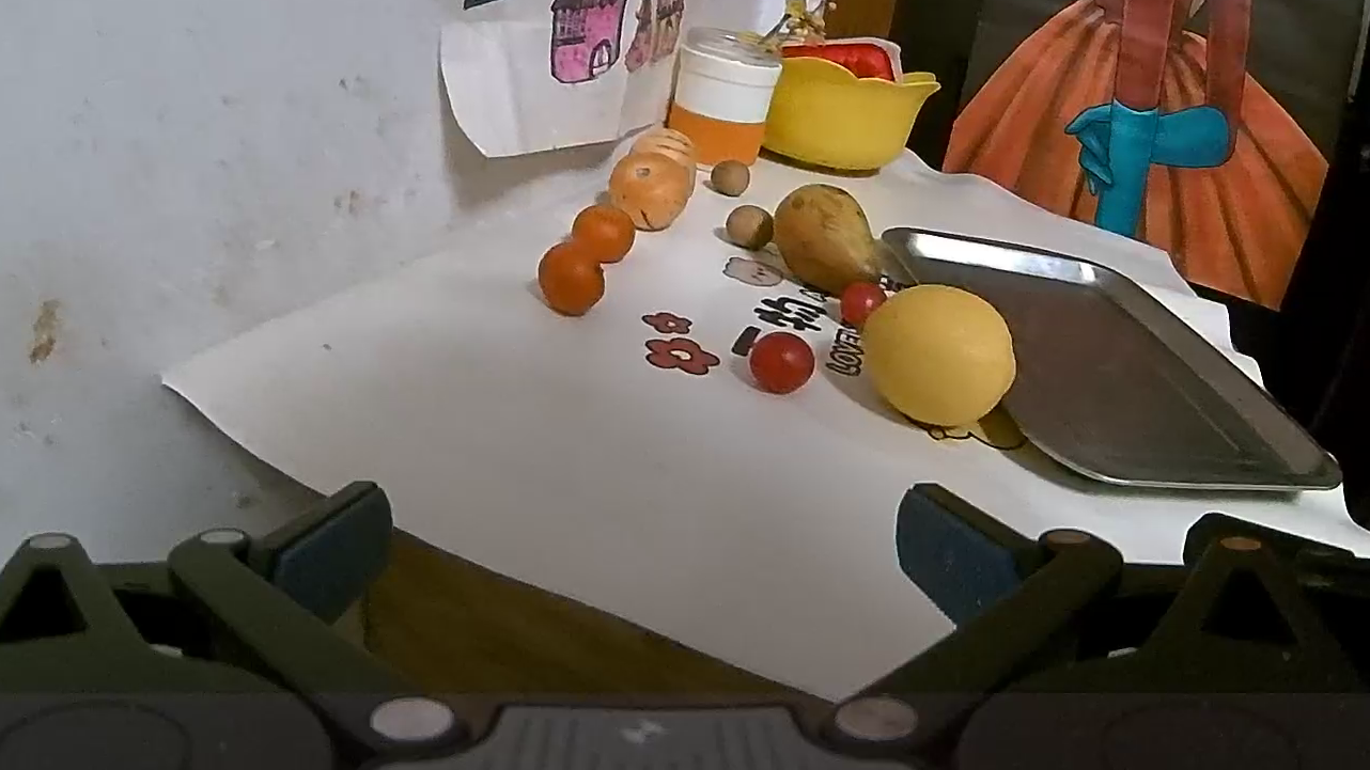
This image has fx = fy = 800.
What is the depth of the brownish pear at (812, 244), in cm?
43.5
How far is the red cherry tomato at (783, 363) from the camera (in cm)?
32.7
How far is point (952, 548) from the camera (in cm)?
11.5
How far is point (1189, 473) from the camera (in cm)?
28.0
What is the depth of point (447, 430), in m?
0.246
